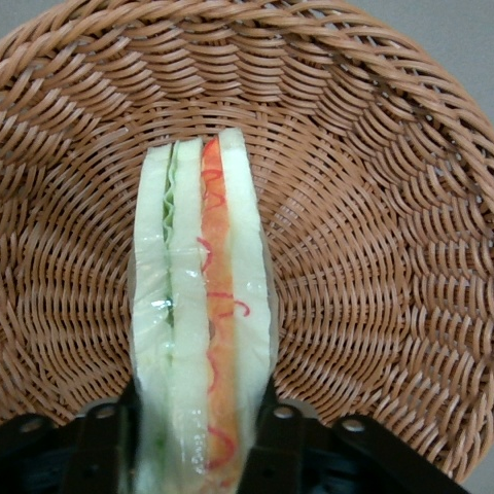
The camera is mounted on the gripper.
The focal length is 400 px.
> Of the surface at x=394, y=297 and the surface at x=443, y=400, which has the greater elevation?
the surface at x=443, y=400
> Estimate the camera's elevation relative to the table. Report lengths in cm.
22.5 cm
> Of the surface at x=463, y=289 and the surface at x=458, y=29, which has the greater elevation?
the surface at x=463, y=289
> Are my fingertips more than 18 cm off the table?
no
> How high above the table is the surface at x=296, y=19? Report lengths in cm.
6.1 cm
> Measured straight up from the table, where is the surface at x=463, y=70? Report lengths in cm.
0.0 cm
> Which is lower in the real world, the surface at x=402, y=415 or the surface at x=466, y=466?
the surface at x=402, y=415
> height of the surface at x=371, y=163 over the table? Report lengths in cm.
1.6 cm
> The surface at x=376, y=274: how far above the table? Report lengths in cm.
1.7 cm
